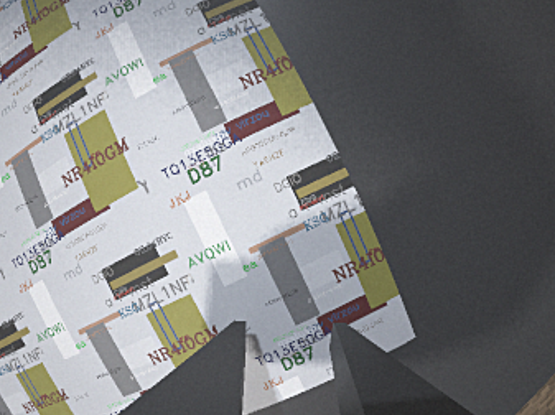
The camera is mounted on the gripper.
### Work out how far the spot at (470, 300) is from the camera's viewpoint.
4.6 inches

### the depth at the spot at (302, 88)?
4.5 inches

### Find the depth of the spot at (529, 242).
4.7 inches

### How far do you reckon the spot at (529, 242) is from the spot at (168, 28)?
5.9 inches

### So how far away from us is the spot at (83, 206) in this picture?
4.5 inches

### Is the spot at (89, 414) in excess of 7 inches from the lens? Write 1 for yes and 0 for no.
0

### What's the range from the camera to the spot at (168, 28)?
4.5 inches

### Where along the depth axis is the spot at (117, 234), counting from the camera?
4.5 inches

